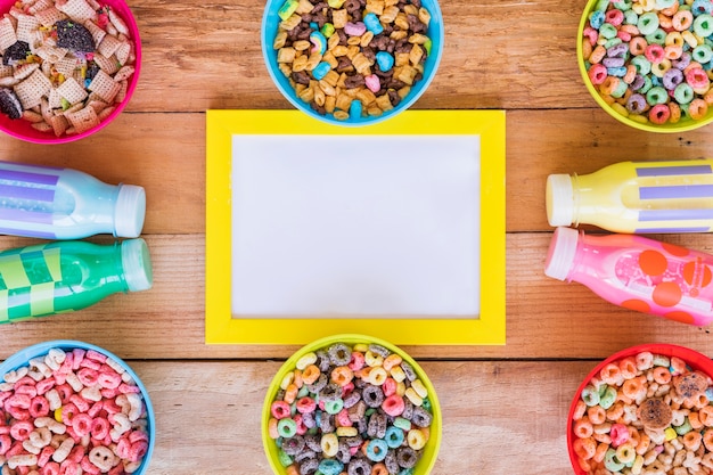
In the real world, how wide is the blank white card at (357, 224) in mm?
=> About 199 mm.
How long is it, the white bottle cap at (562, 253) in mm?
=> About 40 mm.
How long would the yellow picture frame at (369, 326) be if I held it up to a ruler in mm?
=> About 237 mm.
how far away is the blank white card at (357, 224) from the yellow picture frame at (369, 326)
Measure in mm.
=> About 82 mm.
Let me know the depth of the blank white card at (357, 224). Measure in mm.
=> About 857 mm.
